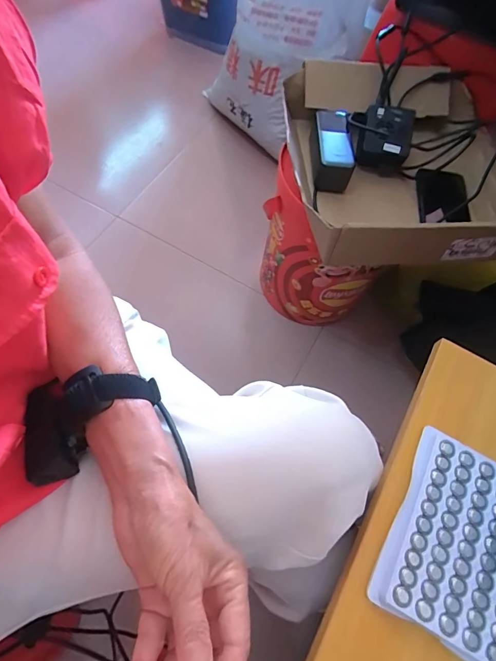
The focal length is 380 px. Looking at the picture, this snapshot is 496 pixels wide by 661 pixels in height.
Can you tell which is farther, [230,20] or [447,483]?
[230,20]

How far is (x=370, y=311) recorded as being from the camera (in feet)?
2.88

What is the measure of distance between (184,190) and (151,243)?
20.16 inches

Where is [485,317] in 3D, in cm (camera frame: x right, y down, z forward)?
(38.6, -2.2, 63.0)

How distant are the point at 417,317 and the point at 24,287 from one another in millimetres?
781

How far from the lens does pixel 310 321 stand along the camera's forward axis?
879mm

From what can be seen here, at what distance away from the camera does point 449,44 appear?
0.65m

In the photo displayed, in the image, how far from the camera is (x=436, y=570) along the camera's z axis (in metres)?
0.26

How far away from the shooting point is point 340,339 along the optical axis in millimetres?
901

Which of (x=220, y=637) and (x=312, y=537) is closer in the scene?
(x=220, y=637)

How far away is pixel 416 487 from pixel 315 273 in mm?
487

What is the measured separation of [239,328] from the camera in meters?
1.06

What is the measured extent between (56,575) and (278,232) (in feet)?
1.95

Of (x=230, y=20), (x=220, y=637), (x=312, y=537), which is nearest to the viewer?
(x=220, y=637)

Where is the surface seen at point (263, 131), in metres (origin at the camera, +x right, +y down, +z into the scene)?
(0.040, -0.528, 1.001)

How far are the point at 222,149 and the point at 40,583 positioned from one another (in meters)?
1.17

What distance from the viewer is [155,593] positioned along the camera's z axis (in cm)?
24.7

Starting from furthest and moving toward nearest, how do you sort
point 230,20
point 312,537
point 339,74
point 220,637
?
point 230,20, point 339,74, point 312,537, point 220,637

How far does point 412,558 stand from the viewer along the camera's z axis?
0.26 metres

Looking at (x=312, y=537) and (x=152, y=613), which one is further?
(x=312, y=537)

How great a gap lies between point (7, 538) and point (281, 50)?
3.265 ft

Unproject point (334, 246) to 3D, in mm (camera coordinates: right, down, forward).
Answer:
(118, -115, 525)

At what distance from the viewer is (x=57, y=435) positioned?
11.02 inches
